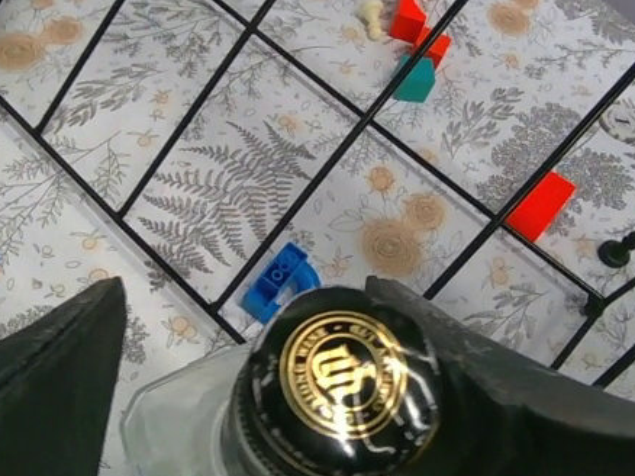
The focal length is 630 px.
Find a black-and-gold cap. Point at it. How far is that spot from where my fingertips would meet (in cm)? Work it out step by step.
Where the fingertips would meet: pixel (243, 293), depth ≈ 14.9 cm
Black-and-gold cap: pixel (332, 417), depth ≈ 8.4 cm
Ahead = object depth - fingertip depth = 8.4 - 14.9 = -6.5 cm
Right of the fingertips ≈ 1.3 cm
Down from the fingertips ≈ 0.9 cm
Total distance = √(ahead² + right² + down²) = √((-6.5)² + 1.3² + 0.9²) = 6.7 cm
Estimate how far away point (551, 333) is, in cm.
41.2
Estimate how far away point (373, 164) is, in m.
0.463
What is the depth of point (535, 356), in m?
0.401
